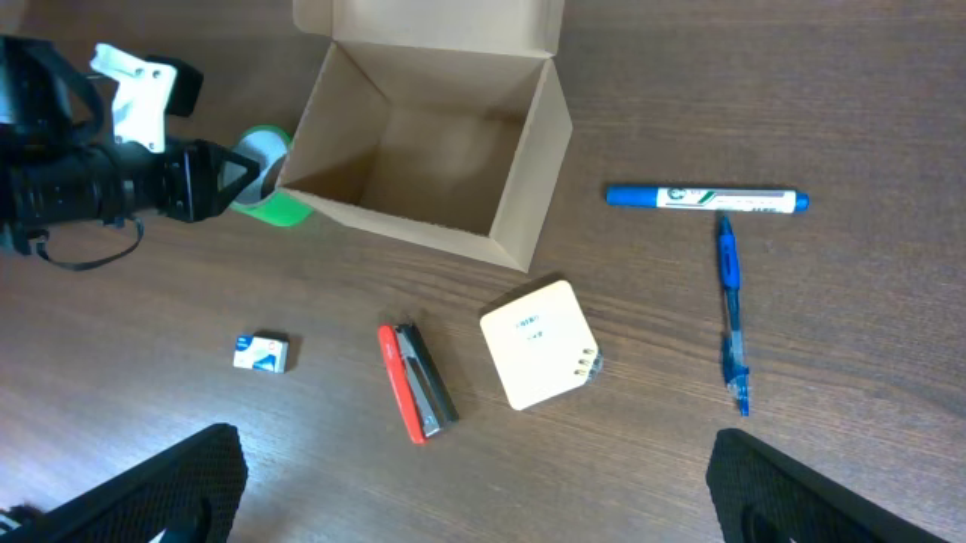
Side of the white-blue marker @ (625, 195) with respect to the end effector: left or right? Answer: With respect to the fingers, the white-blue marker @ (625, 195) is located on the right.
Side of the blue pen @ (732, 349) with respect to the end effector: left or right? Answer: With respect to the fingers, the blue pen @ (732, 349) is located on the right.
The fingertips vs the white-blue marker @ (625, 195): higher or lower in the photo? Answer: The fingertips are lower in the photo.
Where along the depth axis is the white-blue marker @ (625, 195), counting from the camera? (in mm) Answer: The picture puts the white-blue marker @ (625, 195) at a depth of 385 mm.
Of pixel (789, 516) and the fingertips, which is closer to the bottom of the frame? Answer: Pixel (789, 516) is nearer the bottom of the frame than the fingertips.
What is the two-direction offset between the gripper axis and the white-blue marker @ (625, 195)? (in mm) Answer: The in-plane displacement from the gripper axis to the white-blue marker @ (625, 195) amounts to 114 mm to the right and 35 mm down.
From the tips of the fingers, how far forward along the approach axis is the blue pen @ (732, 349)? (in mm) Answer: Looking down the gripper's axis, the fingertips are behind the blue pen @ (732, 349) by 220 mm.
